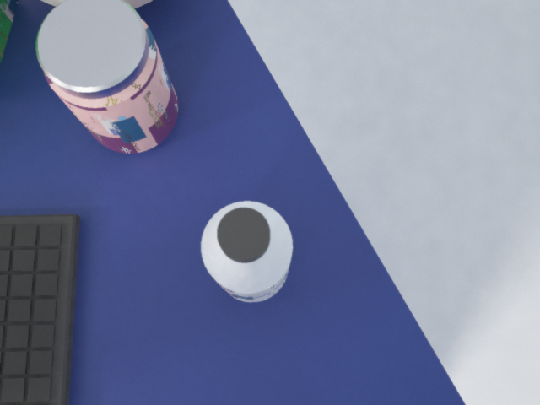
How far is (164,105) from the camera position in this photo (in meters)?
0.435

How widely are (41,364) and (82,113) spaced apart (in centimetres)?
18.7

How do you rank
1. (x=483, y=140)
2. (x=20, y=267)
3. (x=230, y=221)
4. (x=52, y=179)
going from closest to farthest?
(x=230, y=221)
(x=20, y=267)
(x=52, y=179)
(x=483, y=140)

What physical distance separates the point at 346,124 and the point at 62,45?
0.864 m

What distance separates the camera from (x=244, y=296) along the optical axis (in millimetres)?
392

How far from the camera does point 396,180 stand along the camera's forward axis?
1150 mm

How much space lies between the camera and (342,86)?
119.9cm

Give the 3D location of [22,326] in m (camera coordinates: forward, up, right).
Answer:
(0.427, -0.093, -0.185)

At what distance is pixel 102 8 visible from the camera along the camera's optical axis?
37.4 cm

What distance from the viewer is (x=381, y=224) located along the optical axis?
1.129 m

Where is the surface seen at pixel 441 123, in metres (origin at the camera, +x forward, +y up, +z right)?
(1.178, 0.162, 0.354)

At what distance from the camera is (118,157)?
0.476 m

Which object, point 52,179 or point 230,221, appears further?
point 52,179

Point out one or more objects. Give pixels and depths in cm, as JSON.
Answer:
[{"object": "bottle", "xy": [247, 251], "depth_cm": 31.6}]

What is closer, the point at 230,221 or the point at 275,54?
the point at 230,221

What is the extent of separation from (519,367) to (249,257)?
3.047 feet

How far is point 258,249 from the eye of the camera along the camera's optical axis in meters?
0.316

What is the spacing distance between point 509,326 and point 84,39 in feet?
3.198
